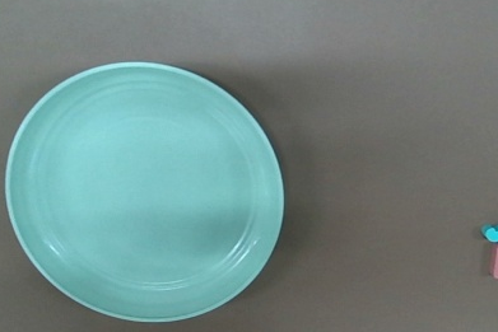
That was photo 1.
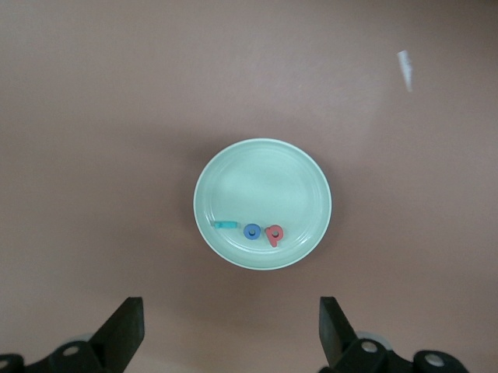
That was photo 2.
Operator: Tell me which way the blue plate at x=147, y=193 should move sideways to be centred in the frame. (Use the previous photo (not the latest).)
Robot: Right.
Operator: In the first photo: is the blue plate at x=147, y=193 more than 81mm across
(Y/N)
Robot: Y.
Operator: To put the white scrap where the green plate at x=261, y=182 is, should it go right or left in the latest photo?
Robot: Left.
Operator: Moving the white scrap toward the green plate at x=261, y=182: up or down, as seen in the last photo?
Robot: Down.
